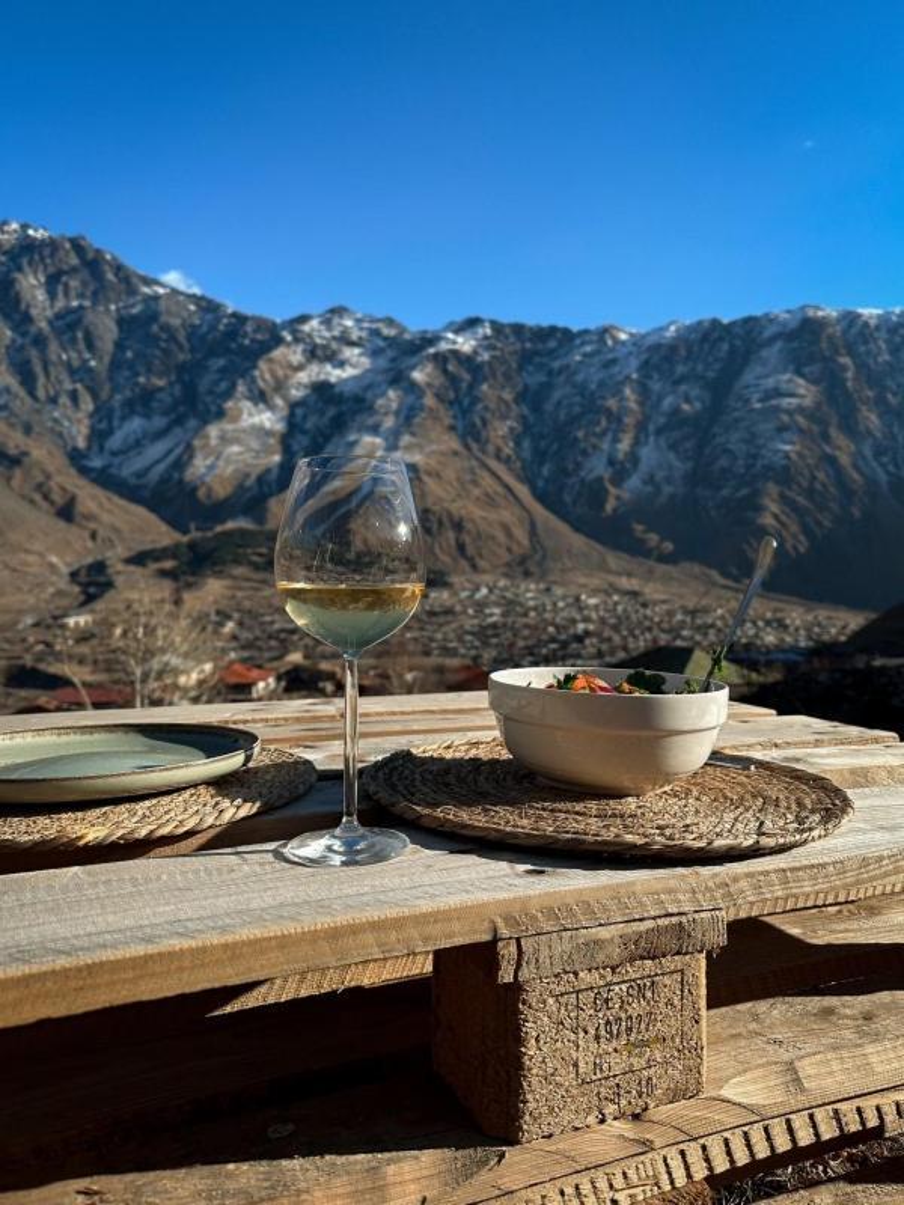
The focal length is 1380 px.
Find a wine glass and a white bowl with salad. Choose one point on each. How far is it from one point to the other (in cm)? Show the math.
Wine glass: at (350, 601), depth ~ 78.5 cm
White bowl with salad: at (607, 723), depth ~ 80.1 cm
Gap in the image plane ~ 16.4 cm
Depth gap = 80.1 - 78.5 = 1.6 cm
Total distance = sqrt(gap in the image plane**2 + depth gap**2) = sqrt(16.4**2 + 1.6**2) = 16.5 cm
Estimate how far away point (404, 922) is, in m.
0.68
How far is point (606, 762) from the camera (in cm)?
82.5
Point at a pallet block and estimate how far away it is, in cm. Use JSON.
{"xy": [573, 1021], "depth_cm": 75.6}
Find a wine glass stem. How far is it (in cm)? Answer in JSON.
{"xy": [350, 747], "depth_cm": 78.7}
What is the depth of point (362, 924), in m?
0.67
